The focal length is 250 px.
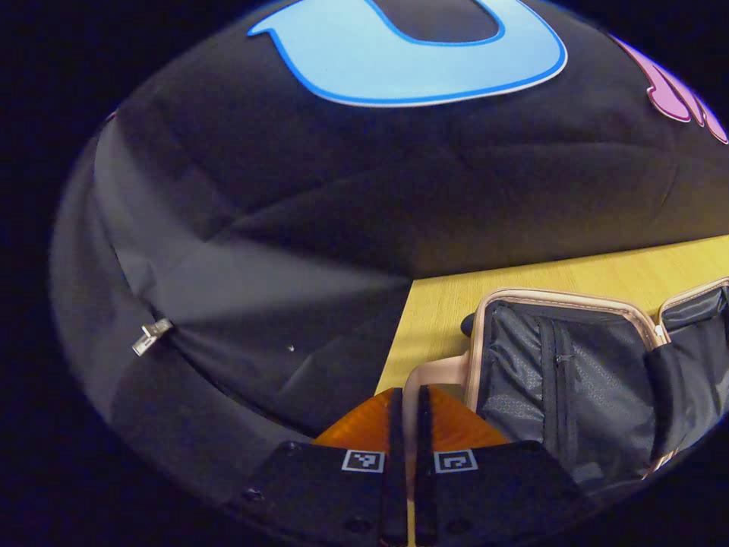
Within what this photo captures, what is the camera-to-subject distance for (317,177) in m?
0.28

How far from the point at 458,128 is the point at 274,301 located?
419 mm

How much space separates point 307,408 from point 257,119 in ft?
1.95

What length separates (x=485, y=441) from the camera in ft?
0.20

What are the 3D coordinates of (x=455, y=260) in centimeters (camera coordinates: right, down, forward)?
(15.0, -2.6, 39.1)

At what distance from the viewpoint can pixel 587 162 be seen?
0.16 metres

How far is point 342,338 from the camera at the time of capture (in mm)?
513

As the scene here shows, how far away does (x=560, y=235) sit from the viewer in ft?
0.91

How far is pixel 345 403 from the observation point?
0.50 meters

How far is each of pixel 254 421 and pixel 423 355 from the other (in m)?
0.39

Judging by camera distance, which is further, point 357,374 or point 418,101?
point 357,374

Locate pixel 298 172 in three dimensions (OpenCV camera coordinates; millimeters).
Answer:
(-87, -138, 275)

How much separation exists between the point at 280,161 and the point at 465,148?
21.3cm

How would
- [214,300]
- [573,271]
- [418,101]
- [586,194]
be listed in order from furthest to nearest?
[214,300], [573,271], [586,194], [418,101]

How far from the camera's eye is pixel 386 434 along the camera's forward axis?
0.247ft

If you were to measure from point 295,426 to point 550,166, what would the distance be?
68.6 centimetres

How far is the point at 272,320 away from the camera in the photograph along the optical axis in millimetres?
447

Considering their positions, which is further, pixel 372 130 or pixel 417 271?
pixel 417 271

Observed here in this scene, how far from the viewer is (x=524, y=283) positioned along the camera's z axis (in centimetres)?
36.3

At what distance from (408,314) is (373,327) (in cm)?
11.2

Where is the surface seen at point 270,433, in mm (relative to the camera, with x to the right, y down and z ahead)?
(-224, 368, 384)

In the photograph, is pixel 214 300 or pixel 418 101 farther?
pixel 214 300

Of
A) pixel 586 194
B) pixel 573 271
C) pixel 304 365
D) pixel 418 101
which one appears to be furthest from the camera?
pixel 304 365
